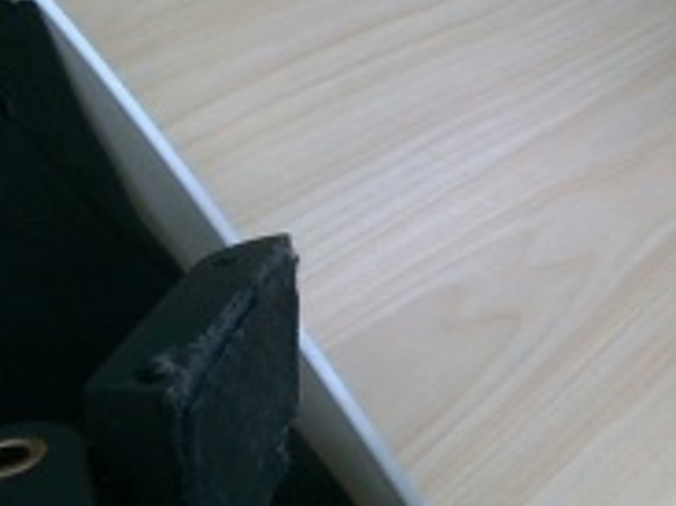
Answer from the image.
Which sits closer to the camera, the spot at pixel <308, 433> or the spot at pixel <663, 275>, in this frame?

spot at pixel <308, 433>

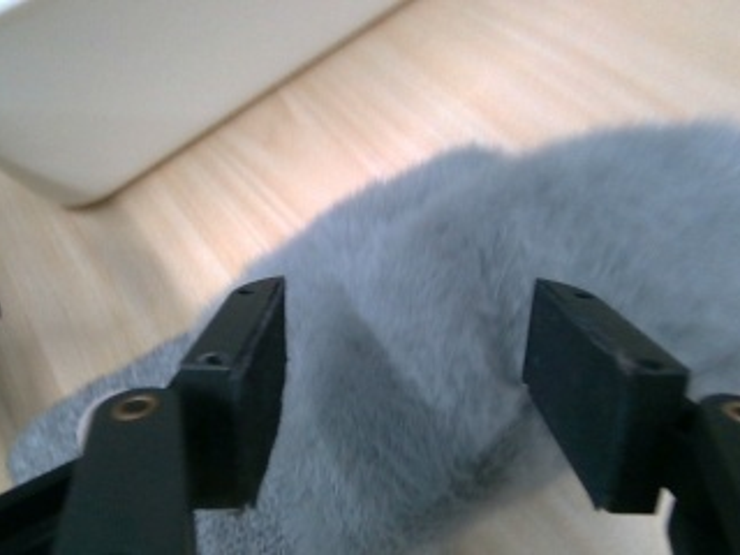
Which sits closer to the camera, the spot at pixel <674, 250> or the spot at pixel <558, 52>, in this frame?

spot at pixel <674, 250>

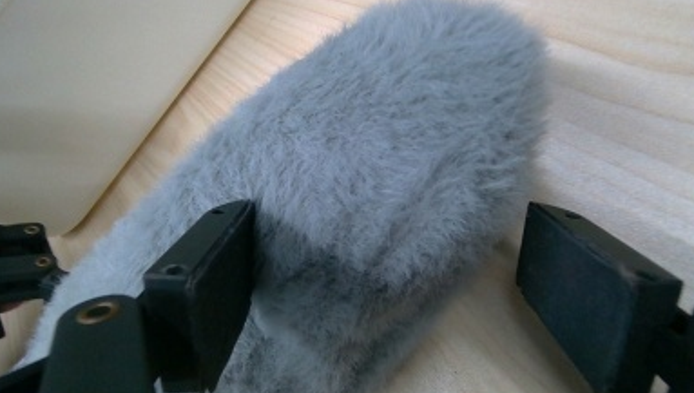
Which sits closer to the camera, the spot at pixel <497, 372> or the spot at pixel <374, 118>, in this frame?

spot at pixel <374, 118>

